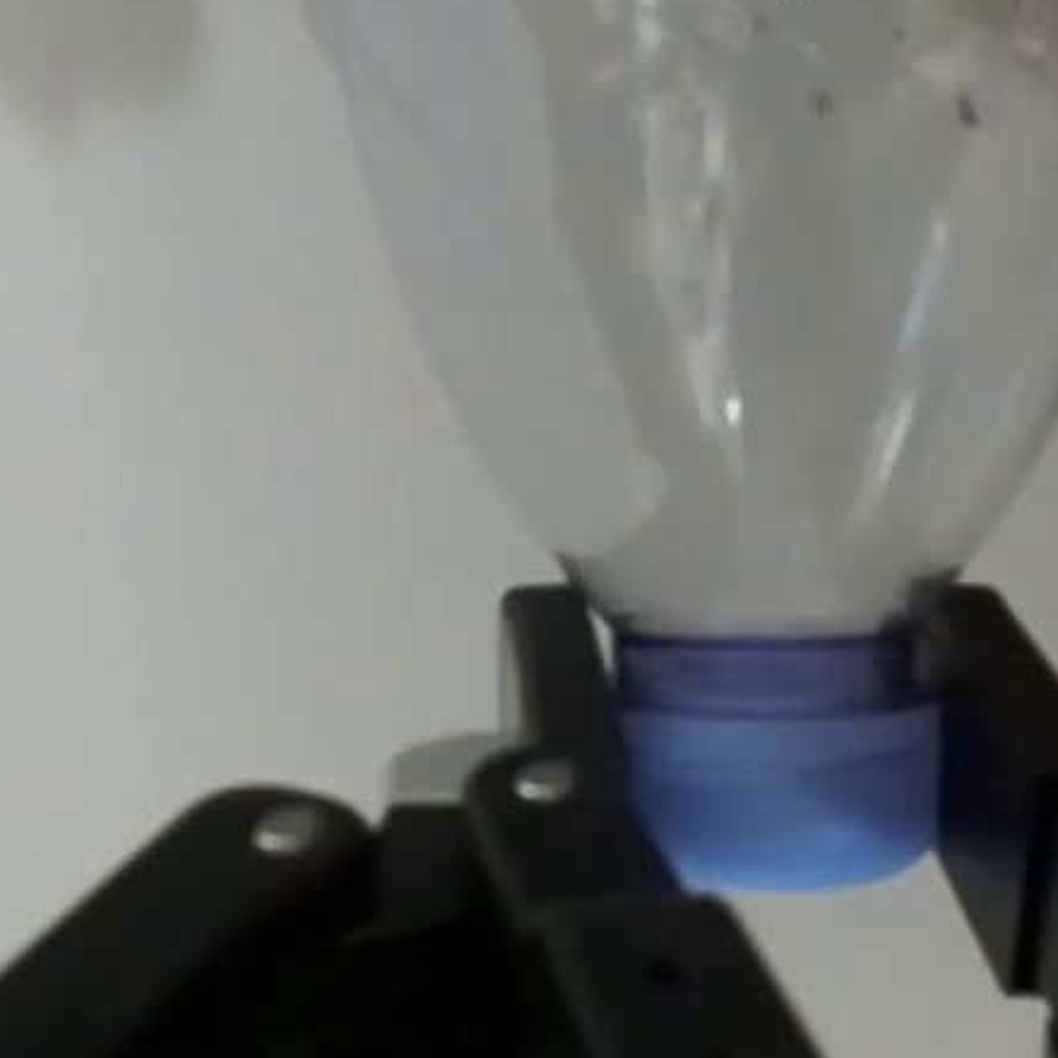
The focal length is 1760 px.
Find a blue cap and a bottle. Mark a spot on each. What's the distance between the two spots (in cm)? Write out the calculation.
Blue cap: at (777, 724), depth ≈ 15.4 cm
Bottle: at (777, 251), depth ≈ 15.3 cm
Gap across the image ≈ 4.1 cm
Depth gap = 15.4 − 15.3 = 0.1 cm
Distance = √(gap across the image² + depth gap²) = √(4.1² + 0.1²) = 4.1 cm
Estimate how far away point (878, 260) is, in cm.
15.3
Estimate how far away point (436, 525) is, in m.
0.25
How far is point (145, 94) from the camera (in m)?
0.25
